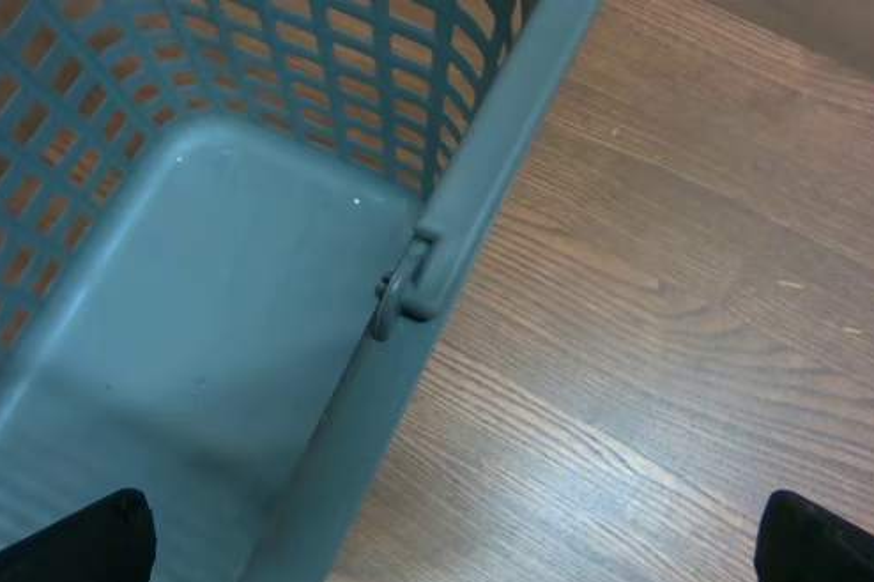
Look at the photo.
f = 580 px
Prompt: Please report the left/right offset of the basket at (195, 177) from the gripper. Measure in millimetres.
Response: 186 to the left

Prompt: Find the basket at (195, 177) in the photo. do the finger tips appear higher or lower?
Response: lower

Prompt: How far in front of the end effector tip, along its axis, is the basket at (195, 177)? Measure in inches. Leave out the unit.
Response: 13.8

